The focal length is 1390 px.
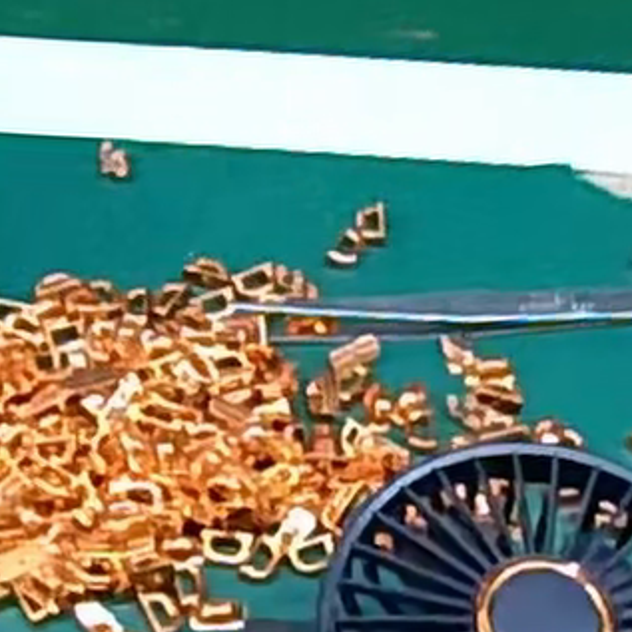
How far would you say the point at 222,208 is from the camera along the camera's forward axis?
1.363 feet

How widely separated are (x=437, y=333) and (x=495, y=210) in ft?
0.17

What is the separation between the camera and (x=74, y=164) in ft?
1.38

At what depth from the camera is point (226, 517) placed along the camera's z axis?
34.0 cm

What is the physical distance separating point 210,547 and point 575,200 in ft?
0.52

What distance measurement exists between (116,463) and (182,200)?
0.10 m

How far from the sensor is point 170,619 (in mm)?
327

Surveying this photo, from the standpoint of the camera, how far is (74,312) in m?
0.38

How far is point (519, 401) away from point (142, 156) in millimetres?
137

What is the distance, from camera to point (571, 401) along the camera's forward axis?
1.221 feet

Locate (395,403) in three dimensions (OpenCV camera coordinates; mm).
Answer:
(21, 23, 366)

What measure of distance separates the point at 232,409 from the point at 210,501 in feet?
0.09

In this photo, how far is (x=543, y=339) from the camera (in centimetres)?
38.5

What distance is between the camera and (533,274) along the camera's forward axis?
1.314 ft

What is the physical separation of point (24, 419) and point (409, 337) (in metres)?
0.10

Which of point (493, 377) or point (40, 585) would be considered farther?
point (493, 377)

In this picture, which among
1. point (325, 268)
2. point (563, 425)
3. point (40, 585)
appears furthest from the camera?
point (325, 268)

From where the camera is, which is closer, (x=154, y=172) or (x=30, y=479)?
(x=30, y=479)

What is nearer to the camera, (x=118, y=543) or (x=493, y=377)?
(x=118, y=543)

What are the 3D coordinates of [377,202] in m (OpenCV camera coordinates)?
(0.018, -0.032, 0.407)

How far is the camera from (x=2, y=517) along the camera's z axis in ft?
1.08

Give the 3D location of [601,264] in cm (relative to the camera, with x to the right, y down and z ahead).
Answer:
(8.0, -1.4, 40.3)

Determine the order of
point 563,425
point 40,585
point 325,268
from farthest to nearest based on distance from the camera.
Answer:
point 325,268
point 563,425
point 40,585
